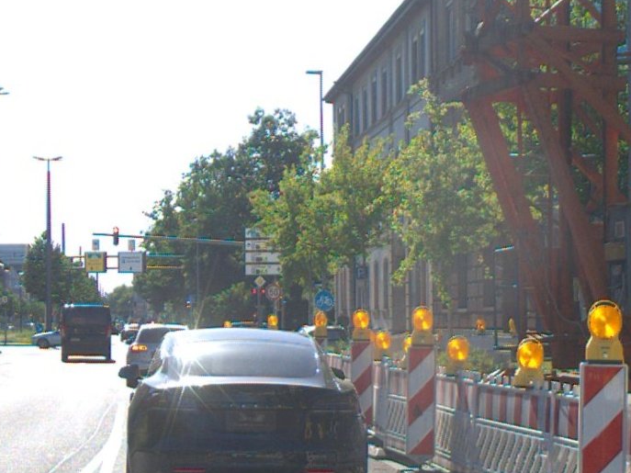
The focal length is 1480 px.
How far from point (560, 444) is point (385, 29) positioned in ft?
154

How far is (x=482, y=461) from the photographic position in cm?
1299

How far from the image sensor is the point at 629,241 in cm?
1465

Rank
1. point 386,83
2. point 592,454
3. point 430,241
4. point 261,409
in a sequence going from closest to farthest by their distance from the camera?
point 592,454, point 261,409, point 430,241, point 386,83

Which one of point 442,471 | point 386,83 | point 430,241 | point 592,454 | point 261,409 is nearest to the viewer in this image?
point 592,454

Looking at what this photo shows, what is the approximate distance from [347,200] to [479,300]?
206 inches

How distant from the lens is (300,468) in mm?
11061

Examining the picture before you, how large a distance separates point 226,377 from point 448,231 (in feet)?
65.9

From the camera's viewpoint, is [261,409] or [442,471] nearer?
[261,409]

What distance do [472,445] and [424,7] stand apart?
39890 millimetres

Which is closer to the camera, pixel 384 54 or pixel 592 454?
pixel 592 454

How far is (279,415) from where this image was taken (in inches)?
439

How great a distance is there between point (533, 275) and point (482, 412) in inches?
135

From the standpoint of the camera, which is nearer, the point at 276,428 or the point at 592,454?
the point at 592,454

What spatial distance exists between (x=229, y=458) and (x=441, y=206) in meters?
19.6

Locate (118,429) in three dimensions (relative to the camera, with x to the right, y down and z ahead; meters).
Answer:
(-2.78, 2.61, 20.84)

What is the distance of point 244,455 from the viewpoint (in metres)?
10.8

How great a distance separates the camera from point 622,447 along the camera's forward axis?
934 cm

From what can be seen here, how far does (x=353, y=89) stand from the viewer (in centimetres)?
6962

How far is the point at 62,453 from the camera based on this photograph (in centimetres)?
1690

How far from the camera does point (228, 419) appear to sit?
36.0ft

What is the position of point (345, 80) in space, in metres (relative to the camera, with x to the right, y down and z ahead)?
(1.34, -6.77, 68.06)

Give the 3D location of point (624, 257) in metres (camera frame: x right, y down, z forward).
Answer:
(3.02, 0.20, 14.70)
